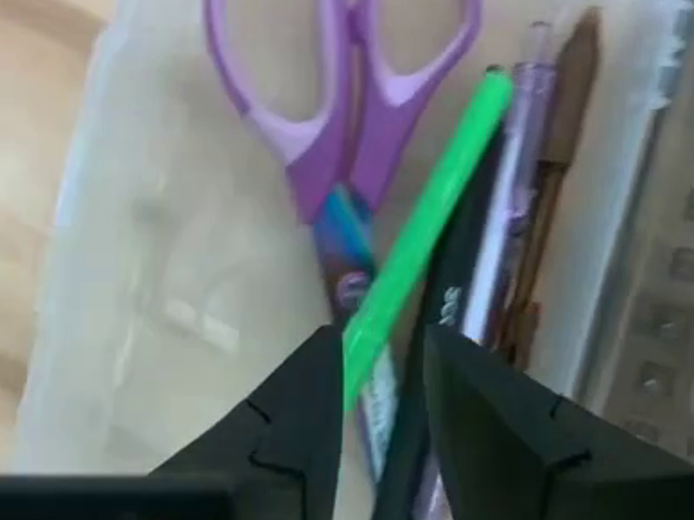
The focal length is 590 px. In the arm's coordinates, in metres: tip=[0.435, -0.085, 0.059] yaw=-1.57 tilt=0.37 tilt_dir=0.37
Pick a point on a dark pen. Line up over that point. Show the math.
Dark pen: at (454, 266)
Going straight down, the gripper lands at: (401, 324)
Offset right in the picture ≈ 0.014 m
Offset up in the picture ≈ 0.016 m
Picture right, in the arm's axes = (cos(yaw), sin(yaw)) = (cos(-1.57), sin(-1.57)) = (0.001, -1.000)
Picture up, in the arm's axes = (-sin(yaw), cos(yaw)) = (1.000, 0.001)
Move = offset right * picture right + offset up * picture up = 0.014 * (0.001, -1.000) + 0.016 * (1.000, 0.001) = (0.016, -0.014) m
Goal = tip + move = (0.435, -0.085) + (0.016, -0.014) = (0.451, -0.099) m
Length of the move = sqrt(0.016^2 + (-0.014)^2) = 0.021 m
Lined up to begin with (within 0.02 m)? 0.021 >= 0.02, so no
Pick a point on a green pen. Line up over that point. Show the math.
Green pen: at (436, 198)
Going straight down, the gripper lands at: (401, 324)
Offset right in the picture ≈ 0.009 m
Offset up in the picture ≈ 0.034 m
Picture right, in the arm's axes = (cos(yaw), sin(yaw)) = (cos(-1.57), sin(-1.57)) = (0.001, -1.000)
Picture up, in the arm's axes = (-sin(yaw), cos(yaw)) = (1.000, 0.001)
Move = offset right * picture right + offset up * picture up = 0.009 * (0.001, -1.000) + 0.034 * (1.000, 0.001) = (0.034, -0.009) m
Goal = tip + move = (0.435, -0.085) + (0.034, -0.009) = (0.469, -0.094) m
Length of the move = sqrt(0.034^2 + (-0.009)^2) = 0.035 m
Lined up to begin with (within 0.02 m)? 0.035 >= 0.02, so no
